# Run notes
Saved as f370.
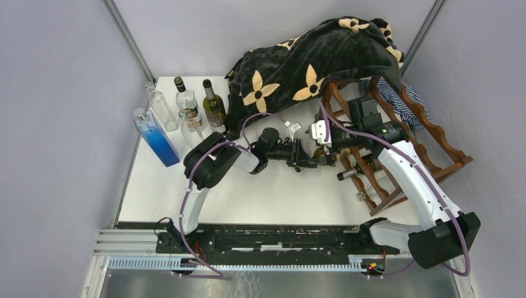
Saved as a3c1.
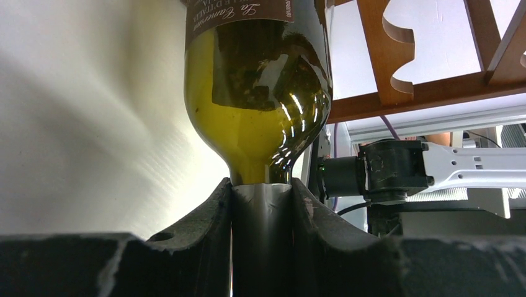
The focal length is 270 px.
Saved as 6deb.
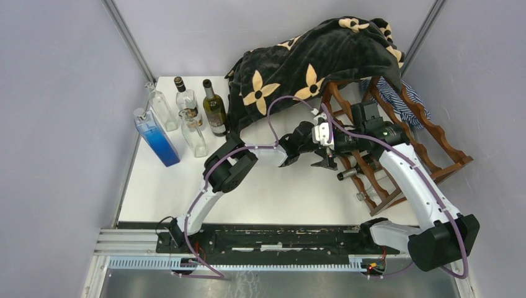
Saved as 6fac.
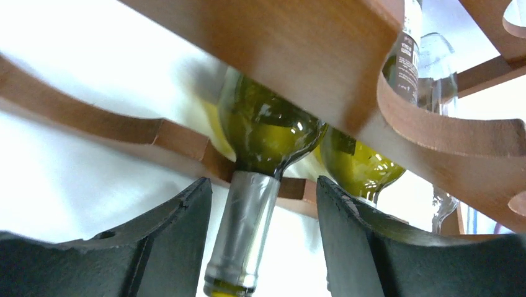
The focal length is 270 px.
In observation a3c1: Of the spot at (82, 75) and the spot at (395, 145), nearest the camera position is the spot at (82, 75).
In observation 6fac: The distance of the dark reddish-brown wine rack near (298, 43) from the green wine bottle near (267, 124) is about 8.2 centimetres.
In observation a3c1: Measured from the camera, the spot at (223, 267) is 10.4 centimetres away.
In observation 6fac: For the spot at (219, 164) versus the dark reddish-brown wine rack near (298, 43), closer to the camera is the dark reddish-brown wine rack near (298, 43).
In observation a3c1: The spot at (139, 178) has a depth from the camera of 14.6 centimetres.
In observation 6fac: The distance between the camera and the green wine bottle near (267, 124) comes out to 14.2 centimetres.
